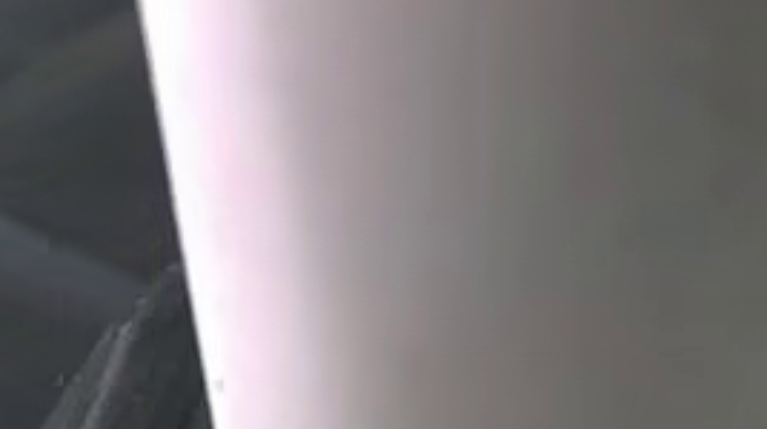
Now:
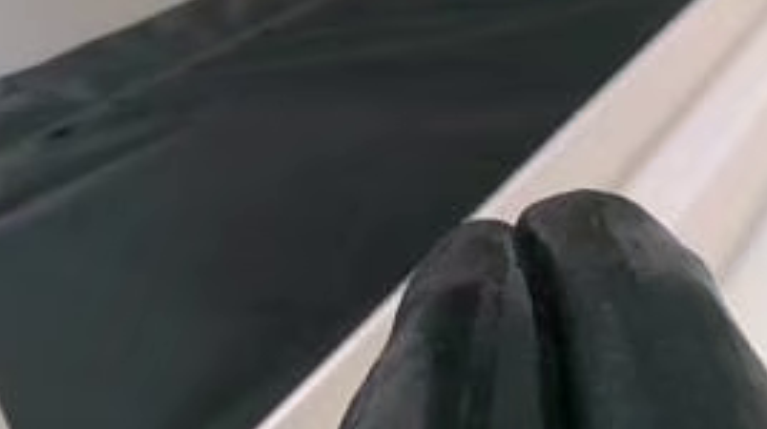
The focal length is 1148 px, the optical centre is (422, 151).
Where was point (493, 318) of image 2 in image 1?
on the gripper
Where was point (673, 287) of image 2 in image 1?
on the gripper
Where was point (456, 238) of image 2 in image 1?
on the gripper
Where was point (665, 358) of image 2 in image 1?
on the gripper
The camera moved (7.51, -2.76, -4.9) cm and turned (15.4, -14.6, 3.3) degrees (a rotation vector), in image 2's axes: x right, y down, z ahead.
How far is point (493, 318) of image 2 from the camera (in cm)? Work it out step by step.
Same point in image 1: it moves with the camera, so can't triangulate
Depth by eye ≈ 7.3 cm
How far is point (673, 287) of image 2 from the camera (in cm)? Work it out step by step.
Same point in image 1: it moves with the camera, so can't triangulate
Depth by eye ≈ 7.6 cm
